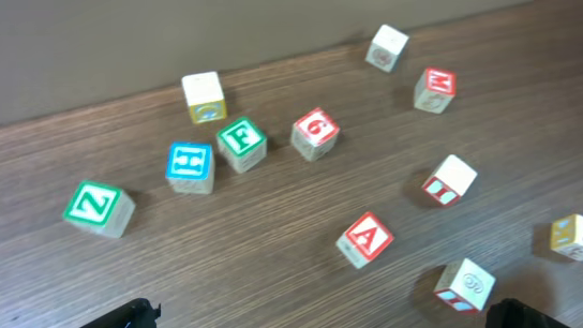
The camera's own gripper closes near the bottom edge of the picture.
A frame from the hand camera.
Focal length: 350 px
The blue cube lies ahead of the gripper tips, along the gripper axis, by 7.0 in.
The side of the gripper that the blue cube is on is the left.
